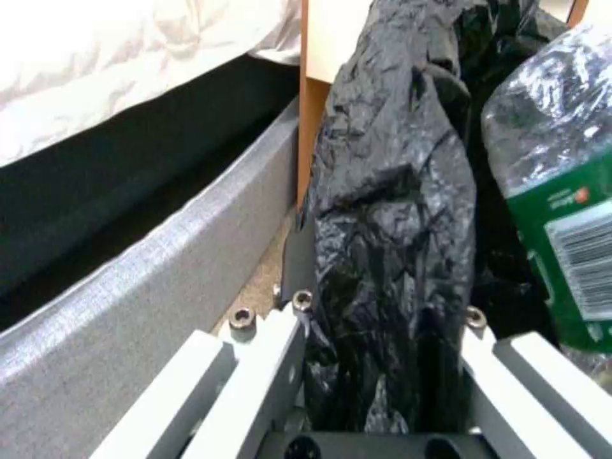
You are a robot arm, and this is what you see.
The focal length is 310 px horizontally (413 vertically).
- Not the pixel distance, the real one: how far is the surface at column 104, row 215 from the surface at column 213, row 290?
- approx. 18.7 centimetres
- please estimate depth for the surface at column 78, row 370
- approx. 35.0 centimetres
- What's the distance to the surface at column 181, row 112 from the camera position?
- approx. 43.5 centimetres
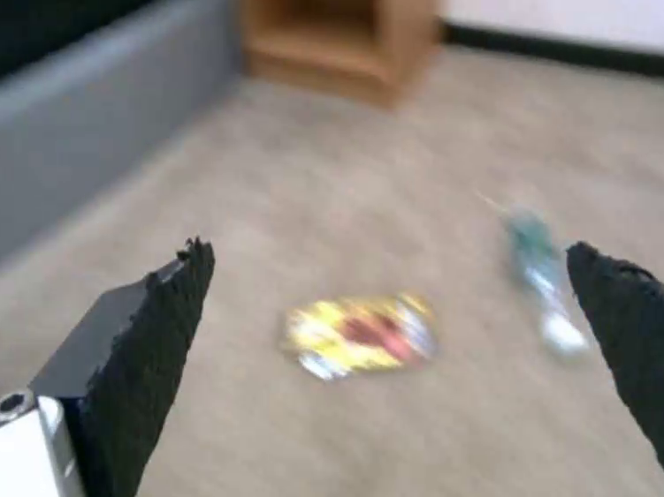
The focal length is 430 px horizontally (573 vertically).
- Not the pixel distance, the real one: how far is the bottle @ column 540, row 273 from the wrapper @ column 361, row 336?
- approx. 23.7 centimetres
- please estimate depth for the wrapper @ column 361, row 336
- approx. 54.1 centimetres
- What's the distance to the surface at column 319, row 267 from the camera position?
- approx. 65.2 centimetres
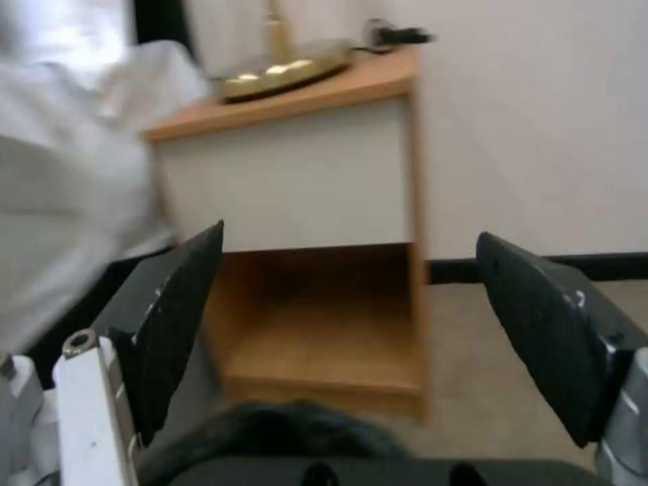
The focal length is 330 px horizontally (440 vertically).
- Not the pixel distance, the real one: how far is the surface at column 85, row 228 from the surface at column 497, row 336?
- approx. 70.7 centimetres
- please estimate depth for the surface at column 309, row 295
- approx. 77.5 centimetres
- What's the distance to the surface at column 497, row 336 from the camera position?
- approx. 67.0 centimetres
